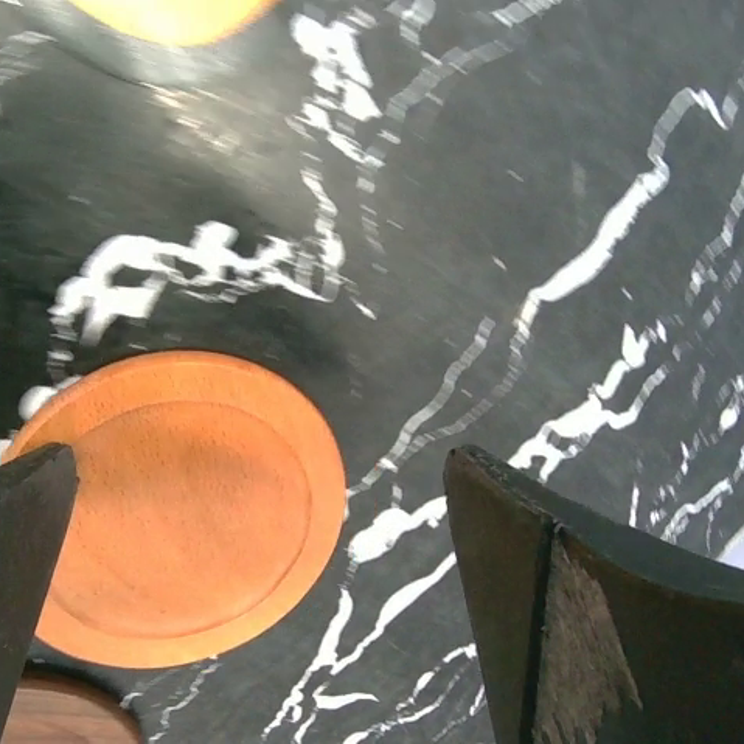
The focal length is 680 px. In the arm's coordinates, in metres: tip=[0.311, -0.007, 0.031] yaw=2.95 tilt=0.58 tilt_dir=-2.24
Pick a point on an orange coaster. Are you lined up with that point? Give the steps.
Orange coaster: pixel (212, 494)
Going straight down, the gripper lands at: (241, 437)
Offset right in the picture ≈ -0.007 m
Offset up in the picture ≈ -0.015 m
Picture right, in the arm's axes = (cos(yaw), sin(yaw)) = (cos(2.95), sin(2.95)) = (-0.982, 0.190)
Picture up, in the arm's axes = (-sin(yaw), cos(yaw)) = (-0.190, -0.982)
Move = offset right · picture right + offset up · picture up = -0.007 · (-0.982, 0.190) + (-0.015) · (-0.190, -0.982) = (0.010, 0.013) m
New position = tip + move = (0.311, -0.007) + (0.010, 0.013) = (0.321, 0.006) m
Distance to move = √(0.010² + 0.013²) = 0.016 m
Lined up (within 0.02 m)? 0.016 < 0.02, so yes
